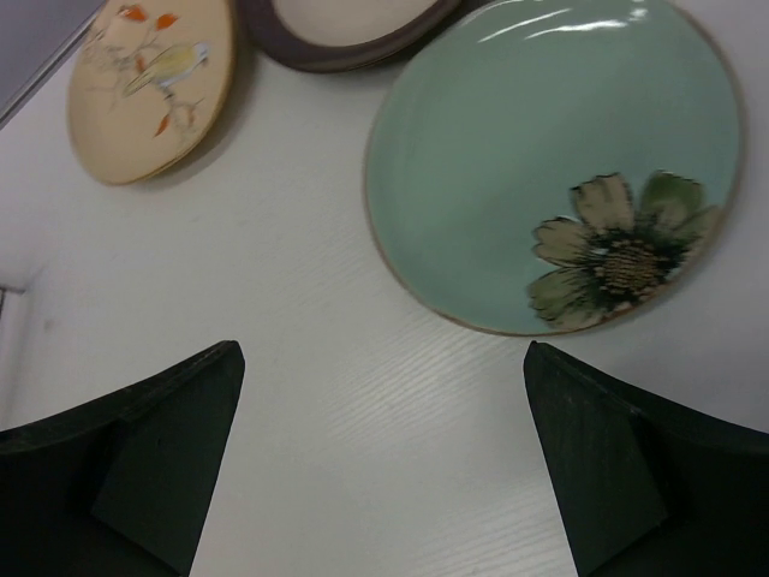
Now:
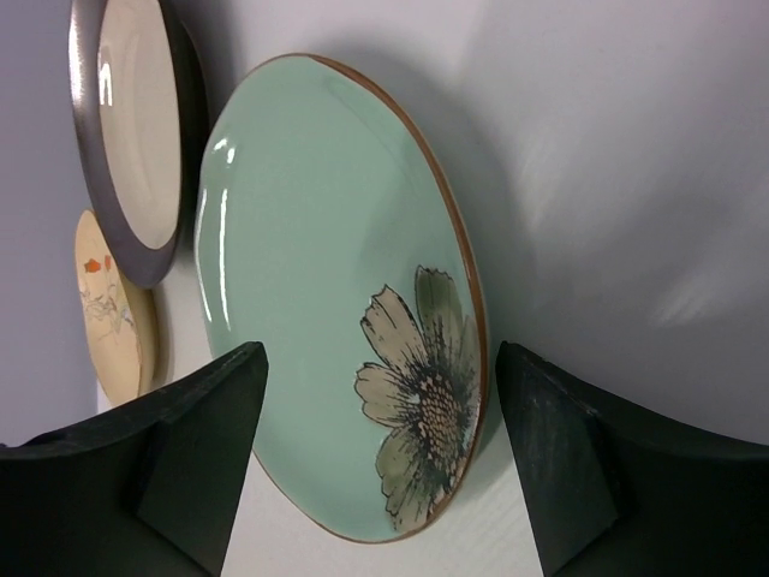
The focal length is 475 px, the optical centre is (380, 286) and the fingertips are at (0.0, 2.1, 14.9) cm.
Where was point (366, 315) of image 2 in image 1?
[581, 186]
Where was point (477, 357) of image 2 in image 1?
[706, 231]
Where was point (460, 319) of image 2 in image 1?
[694, 208]
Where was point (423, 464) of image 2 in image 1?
[593, 292]
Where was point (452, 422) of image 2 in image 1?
[646, 267]
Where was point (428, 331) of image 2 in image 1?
[644, 211]
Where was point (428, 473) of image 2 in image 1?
[600, 297]
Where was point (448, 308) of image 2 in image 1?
[679, 201]
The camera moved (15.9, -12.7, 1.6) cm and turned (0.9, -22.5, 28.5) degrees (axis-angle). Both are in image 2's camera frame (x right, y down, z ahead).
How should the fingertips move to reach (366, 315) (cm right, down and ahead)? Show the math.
Match in image 1: (581, 186)
Lens distortion: small
Without the rotation = (581, 186) rotated by (-0.9, 22.5, -28.5) degrees = (747, 9)
Shift in x = 747 - 366 = 381 px
Pixels from centre = 747 - 380 = 367 px
Depth = (focal length * move right - pixels from centre * move ahead) / shift = (475 * 15.9 - 367 * 1.6) / 381 = (7552.5 - 587.2) / 381 = 6965.3 / 381 = 18.3 cm
Right of the camera = (x - centre x) * depth / focal length = (366 - 380) * 18.3 / 475 = -0.5 cm
Down from the camera = (y - centre y) * depth / focal length = (315 - 286) * 18.3 / 475 = 1.1 cm
From the fingertips = (right, down, depth) - fingertips = (-0.5, 1.1, 18.3) - (0.0, 2.1, 14.9) = (-0.5, -1.0, 3.4) cm
Between the fingers? no
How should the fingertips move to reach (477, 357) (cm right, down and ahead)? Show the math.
Match in image 1: (706, 231)
Lens distortion: small
Without the rotation = (706, 231) rotated by (-0.9, 22.5, -28.5) degrees = (980, -61)
Shift in x = 980 - 477 = 503 px
Pixels from centre = 980 - 380 = 600 px
Depth = (focal length * move right - pixels from centre * move ahead) / shift = (475 * 15.9 - 600 * 1.6) / 503 = (7552.5 - 960) / 503 = 6592.5 / 503 = 13.1 cm
Right of the camera = (x - centre x) * depth / focal length = (477 - 380) * 13.1 / 475 = 2.7 cm
Down from the camera = (y - centre y) * depth / focal length = (357 - 286) * 13.1 / 475 = 2.0 cm
From the fingertips = (right, down, depth) - fingertips = (2.7, 2.0, 13.1) - (0.0, 2.1, 14.9) = (2.7, -0.1, -1.8) cm
Between the fingers? maybe
